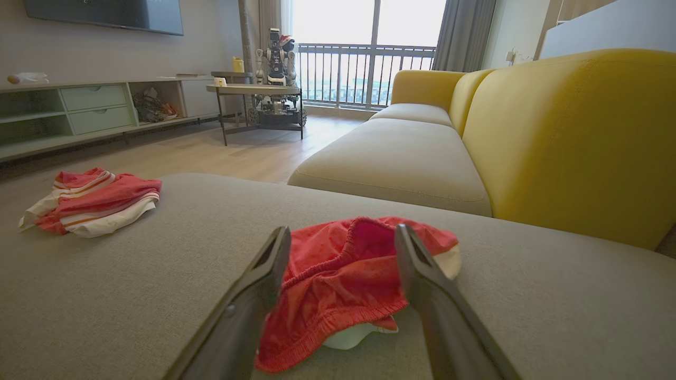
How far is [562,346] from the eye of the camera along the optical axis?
0.234 m

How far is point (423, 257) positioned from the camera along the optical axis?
88 millimetres

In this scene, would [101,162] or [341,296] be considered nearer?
[341,296]

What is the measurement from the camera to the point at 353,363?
219 millimetres

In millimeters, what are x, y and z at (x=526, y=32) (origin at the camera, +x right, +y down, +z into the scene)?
(1267, -1203, 1693)

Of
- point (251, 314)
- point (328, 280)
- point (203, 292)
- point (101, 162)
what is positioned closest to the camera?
point (251, 314)

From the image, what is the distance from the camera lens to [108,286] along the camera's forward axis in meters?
0.285

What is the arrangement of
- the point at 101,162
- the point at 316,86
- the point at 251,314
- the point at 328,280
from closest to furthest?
the point at 251,314 < the point at 328,280 < the point at 101,162 < the point at 316,86

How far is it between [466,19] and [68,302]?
4094mm

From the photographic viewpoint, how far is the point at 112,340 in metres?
0.234

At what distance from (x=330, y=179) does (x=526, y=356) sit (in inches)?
23.17

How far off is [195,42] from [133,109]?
132.7 cm

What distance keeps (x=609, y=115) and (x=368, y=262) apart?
1.879ft

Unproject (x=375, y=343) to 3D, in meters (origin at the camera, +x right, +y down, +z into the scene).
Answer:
(0.033, 0.120, 0.234)

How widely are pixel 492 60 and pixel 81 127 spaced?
3.575 m

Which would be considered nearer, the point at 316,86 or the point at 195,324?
the point at 195,324

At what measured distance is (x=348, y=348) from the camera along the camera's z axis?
0.754 ft

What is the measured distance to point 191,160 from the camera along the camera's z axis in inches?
75.01

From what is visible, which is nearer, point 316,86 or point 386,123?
point 386,123

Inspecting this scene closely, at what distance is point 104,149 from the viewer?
205.7 cm

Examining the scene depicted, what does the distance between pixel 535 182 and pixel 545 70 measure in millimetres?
290

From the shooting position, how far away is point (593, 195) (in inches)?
20.36

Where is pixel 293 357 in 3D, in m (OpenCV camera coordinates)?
(-0.038, 0.122, 0.216)
